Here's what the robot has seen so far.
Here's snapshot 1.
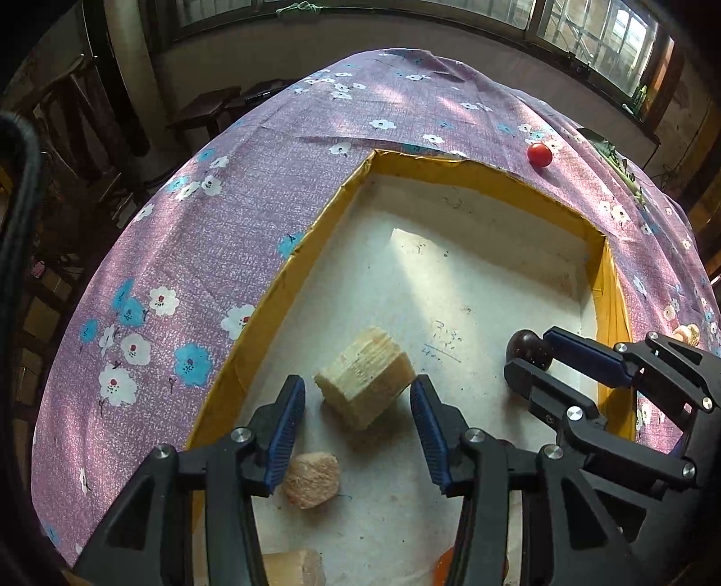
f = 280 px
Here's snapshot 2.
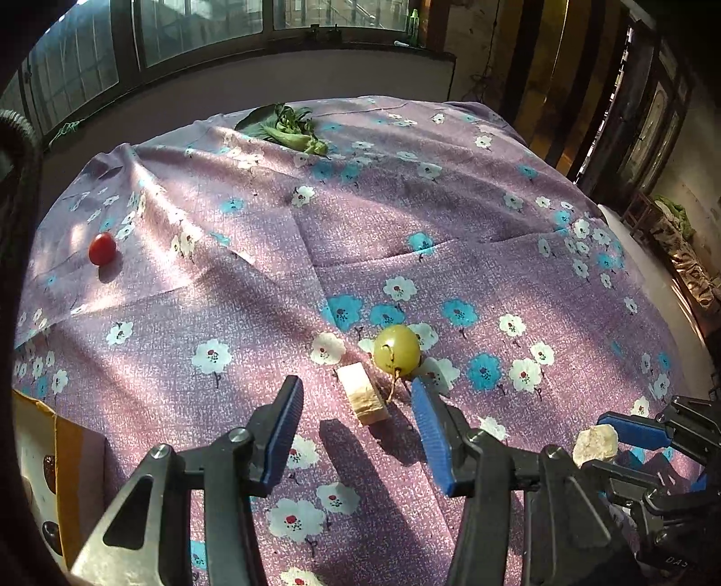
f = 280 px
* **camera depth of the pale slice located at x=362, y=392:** 11 centimetres
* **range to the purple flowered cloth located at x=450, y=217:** 22 centimetres
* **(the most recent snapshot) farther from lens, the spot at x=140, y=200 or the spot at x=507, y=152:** the spot at x=507, y=152
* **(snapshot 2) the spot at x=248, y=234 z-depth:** 20 centimetres
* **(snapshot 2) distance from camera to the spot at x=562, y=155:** 92 centimetres
